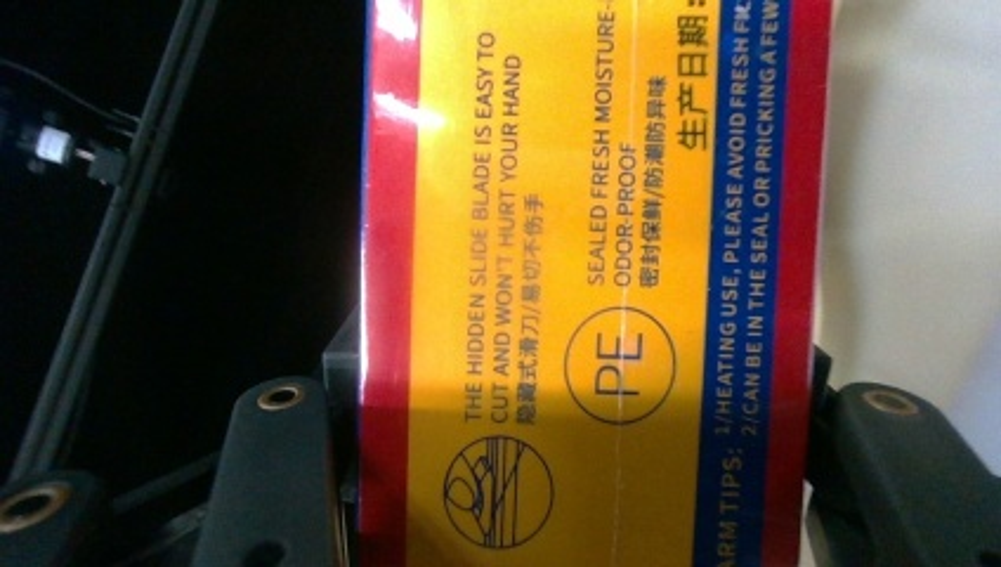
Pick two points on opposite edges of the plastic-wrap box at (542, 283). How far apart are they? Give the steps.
Real span ≈ 5.8 cm
Edge pixels: (364, 283), (813, 283)
Span in pixels = 813 - 364 = 449 px
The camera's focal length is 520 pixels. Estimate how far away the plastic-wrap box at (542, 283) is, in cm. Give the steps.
Depth = focal length * real span / span in pixels = 520 * 5.8 / 449 = 6.7 cm
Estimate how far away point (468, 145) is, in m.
0.065
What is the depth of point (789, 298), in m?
0.066
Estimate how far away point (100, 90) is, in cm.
60.6
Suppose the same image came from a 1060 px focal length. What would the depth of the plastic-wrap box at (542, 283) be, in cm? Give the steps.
Depth = focal length * real span / span in pixels = 1060 * 5.8 / 449 = 13.7 cm
